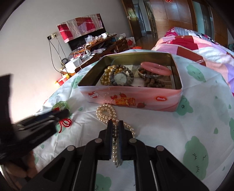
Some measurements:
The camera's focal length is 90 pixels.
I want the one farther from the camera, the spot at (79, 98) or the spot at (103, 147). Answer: The spot at (79, 98)
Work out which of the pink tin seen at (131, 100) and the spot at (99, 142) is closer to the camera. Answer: The spot at (99, 142)
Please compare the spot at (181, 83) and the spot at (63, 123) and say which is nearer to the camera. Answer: The spot at (181, 83)
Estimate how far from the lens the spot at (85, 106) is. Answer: ~19.6 centimetres
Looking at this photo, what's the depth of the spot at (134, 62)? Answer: ~24.2 centimetres
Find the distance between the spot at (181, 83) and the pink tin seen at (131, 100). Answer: ~8.4 centimetres
